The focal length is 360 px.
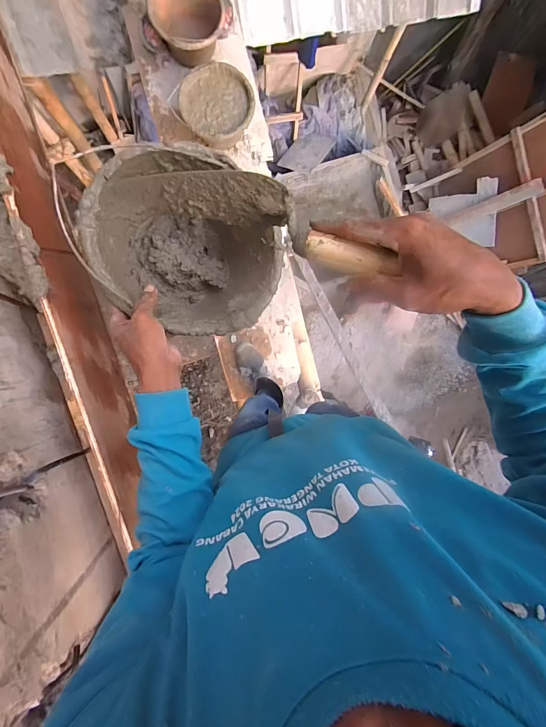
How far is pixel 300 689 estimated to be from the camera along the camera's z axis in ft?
0.545

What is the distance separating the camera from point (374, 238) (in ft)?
0.988

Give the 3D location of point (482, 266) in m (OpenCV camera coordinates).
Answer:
(0.156, -0.072, 0.268)

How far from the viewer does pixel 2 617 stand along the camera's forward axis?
0.355 metres

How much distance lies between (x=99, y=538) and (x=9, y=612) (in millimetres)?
184

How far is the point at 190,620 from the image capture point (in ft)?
0.772

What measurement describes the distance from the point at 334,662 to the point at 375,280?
0.878 ft

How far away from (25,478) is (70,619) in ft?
0.588

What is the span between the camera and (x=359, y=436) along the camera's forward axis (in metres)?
0.415

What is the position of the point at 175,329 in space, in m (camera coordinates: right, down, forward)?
(-0.125, -0.043, 0.458)

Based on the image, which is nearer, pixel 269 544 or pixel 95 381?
pixel 269 544

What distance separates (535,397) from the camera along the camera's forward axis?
31.8 cm

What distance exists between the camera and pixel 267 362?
53.79 inches

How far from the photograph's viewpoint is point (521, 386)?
319 mm

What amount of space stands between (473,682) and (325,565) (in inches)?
3.62

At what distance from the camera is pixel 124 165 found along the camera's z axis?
1.381 feet

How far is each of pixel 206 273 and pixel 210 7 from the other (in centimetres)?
112.5

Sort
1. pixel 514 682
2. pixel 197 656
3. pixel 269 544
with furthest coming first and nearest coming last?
pixel 269 544
pixel 197 656
pixel 514 682

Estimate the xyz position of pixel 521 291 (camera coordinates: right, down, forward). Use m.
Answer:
(0.192, -0.056, 0.278)

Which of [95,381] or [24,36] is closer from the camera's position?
[95,381]

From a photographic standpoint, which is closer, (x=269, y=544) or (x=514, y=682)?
(x=514, y=682)

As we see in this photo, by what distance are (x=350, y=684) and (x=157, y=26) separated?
1622 mm

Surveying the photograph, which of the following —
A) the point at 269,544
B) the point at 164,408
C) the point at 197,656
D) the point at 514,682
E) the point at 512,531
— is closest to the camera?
the point at 514,682
